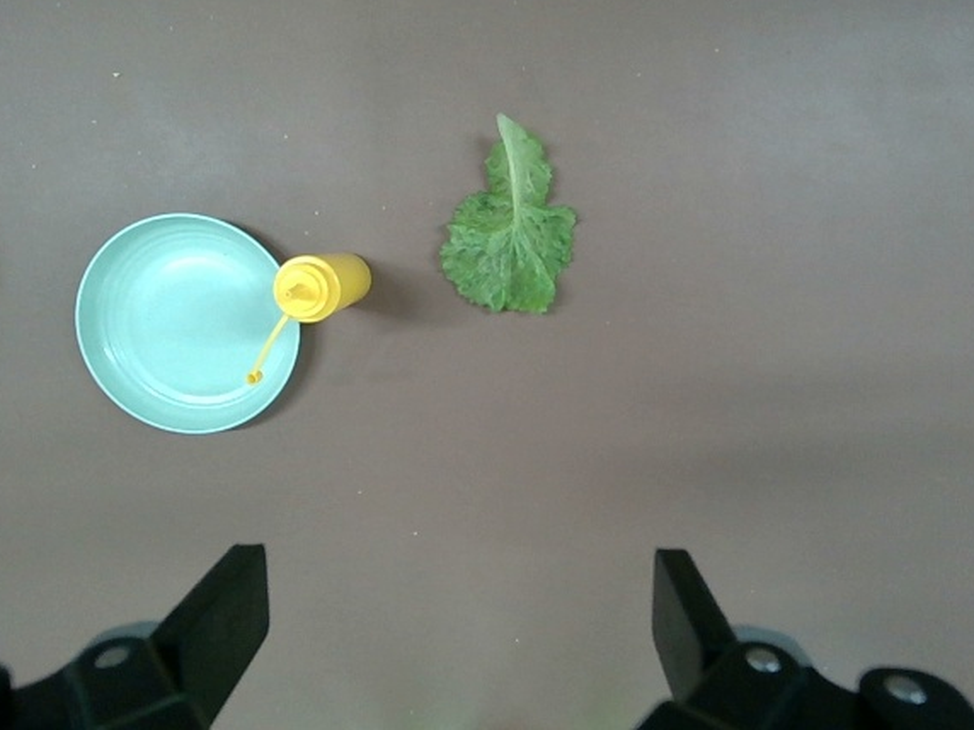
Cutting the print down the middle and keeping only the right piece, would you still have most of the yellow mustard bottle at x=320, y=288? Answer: no
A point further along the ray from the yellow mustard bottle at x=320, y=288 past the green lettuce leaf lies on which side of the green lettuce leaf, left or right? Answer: right
